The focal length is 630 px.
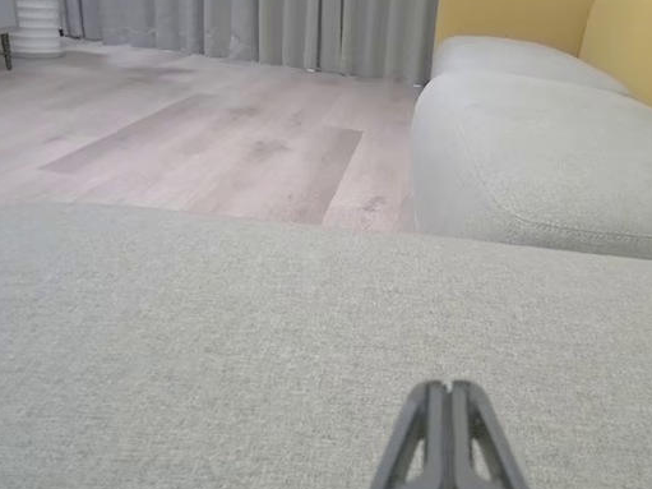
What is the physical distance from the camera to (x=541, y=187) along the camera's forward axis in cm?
68.7

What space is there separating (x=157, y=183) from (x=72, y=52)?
2058 mm

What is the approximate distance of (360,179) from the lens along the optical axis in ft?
6.147

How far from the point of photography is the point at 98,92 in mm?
2623

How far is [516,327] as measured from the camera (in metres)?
0.308

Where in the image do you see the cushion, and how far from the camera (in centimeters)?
(9,475), 21.6 centimeters

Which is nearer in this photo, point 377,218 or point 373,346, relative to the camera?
point 373,346

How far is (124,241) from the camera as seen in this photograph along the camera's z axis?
40.9cm

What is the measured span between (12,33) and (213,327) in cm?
316.2

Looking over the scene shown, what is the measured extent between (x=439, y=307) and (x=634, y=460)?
13.6 cm

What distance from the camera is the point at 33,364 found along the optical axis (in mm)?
277

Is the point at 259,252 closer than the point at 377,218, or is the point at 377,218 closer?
the point at 259,252

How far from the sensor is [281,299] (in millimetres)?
330

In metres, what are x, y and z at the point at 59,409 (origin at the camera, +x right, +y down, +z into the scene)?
(-0.100, 0.063, 0.248)

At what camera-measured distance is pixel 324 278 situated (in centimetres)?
35.8

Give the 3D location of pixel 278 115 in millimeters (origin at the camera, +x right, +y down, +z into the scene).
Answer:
(-164, -477, 2534)

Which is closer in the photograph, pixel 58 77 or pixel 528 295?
pixel 528 295

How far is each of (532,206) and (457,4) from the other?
233.8cm
